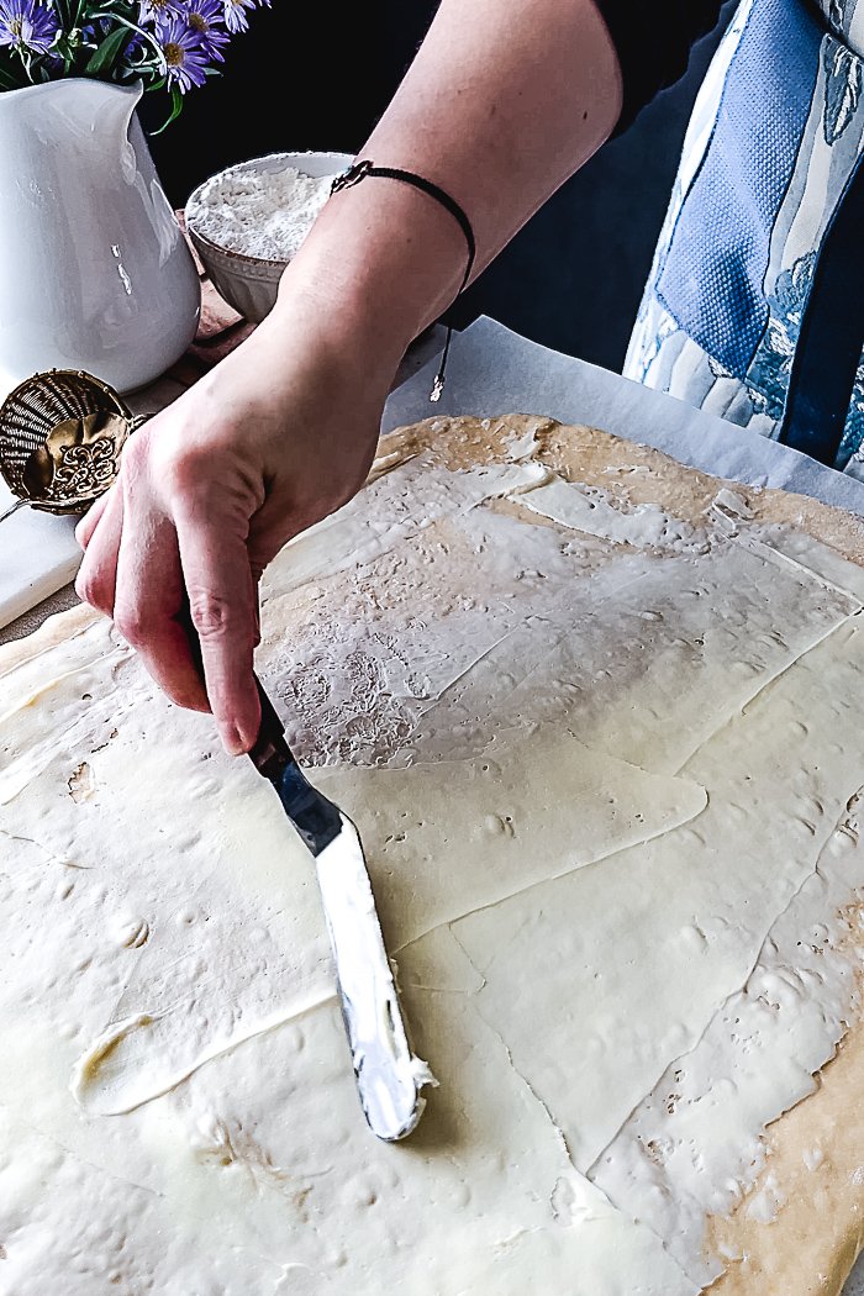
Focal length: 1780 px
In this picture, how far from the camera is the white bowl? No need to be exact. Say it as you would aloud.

eight hundred nineteen millimetres

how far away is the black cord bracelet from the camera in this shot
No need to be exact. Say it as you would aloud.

six hundred fifty-one millimetres

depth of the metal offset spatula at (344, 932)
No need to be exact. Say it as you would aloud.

five hundred sixty-five millimetres

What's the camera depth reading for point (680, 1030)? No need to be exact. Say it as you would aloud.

five hundred sixty-two millimetres

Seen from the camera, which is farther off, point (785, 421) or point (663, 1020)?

point (785, 421)

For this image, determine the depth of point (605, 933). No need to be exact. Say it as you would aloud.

five hundred seventy-seven millimetres

